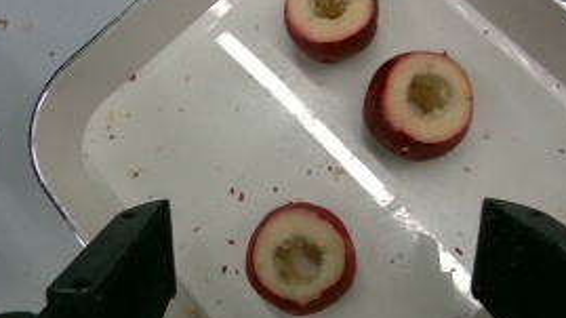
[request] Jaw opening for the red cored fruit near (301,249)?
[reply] Just about 2.9 centimeters.
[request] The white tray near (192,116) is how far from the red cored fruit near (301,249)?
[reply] About 6.2 centimeters.
